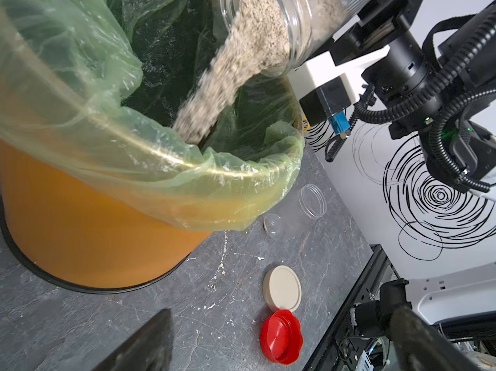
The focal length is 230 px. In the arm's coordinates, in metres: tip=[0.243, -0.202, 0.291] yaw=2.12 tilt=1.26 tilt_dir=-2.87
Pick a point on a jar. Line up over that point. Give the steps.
Jar: pixel (276, 18)
Going straight down, the gripper lands at: (121, 362)
Gap right in the picture ~ -0.034 m (measured parallel to the ground, though from here the point appears right of the landing spot)
Gap up in the picture ~ 0.164 m
Picture right, in the arm's axes = (cos(yaw), sin(yaw)) = (cos(2.12), sin(2.12)) = (-0.522, 0.853)
Picture up, in the arm's axes = (-sin(yaw), cos(yaw)) = (-0.853, -0.522)
Move = gap right * picture right + gap up * picture up = -0.034 * (-0.522, 0.853) + 0.164 * (-0.853, -0.522) = (-0.122, -0.115) m
Goal = tip + move = (0.243, -0.202) + (-0.122, -0.115) = (0.121, -0.317) m
Distance to move = sqrt((-0.122)**2 + (-0.115)**2) = 0.168 m
Lined up before the move (within 0.02 m)? 0.168 >= 0.02, so no
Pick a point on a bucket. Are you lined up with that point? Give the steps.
Bucket: pixel (94, 232)
Going straight down, the gripper lands at: (121, 362)
Gap right in the picture ~ -0.076 m
Gap up in the picture ~ 0.066 m
Picture right, in the arm's axes = (cos(yaw), sin(yaw)) = (cos(2.12), sin(2.12)) = (-0.522, 0.853)
Picture up, in the arm's axes = (-sin(yaw), cos(yaw)) = (-0.853, -0.522)
Move = gap right * picture right + gap up * picture up = -0.076 * (-0.522, 0.853) + 0.066 * (-0.853, -0.522) = (-0.017, -0.099) m
Goal = tip + move = (0.243, -0.202) + (-0.017, -0.099) = (0.226, -0.301) m
Distance to move = sqrt((-0.017)**2 + (-0.099)**2) = 0.100 m
Lined up (within 0.02 m)? 0.100 >= 0.02, so no
